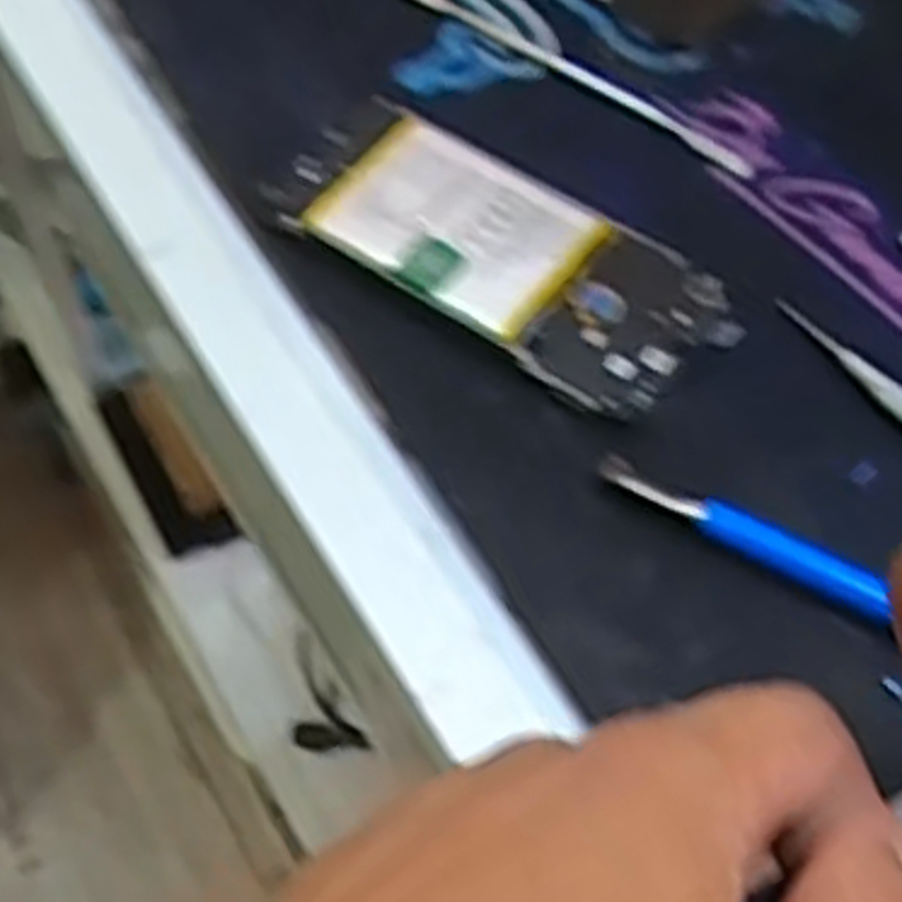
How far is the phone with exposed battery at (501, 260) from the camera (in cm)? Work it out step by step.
Opposite edges: (316, 139), (688, 363)
Real size ≈ 15.3 cm
Apparent size = sqrt((688 - 316)^2 + (363 - 139)^2) = 434 px
Focal length ≈ 1350 px
Depth = focal length * real size / apparent size = 1350 * 15.3 / 434 = 47.6 cm
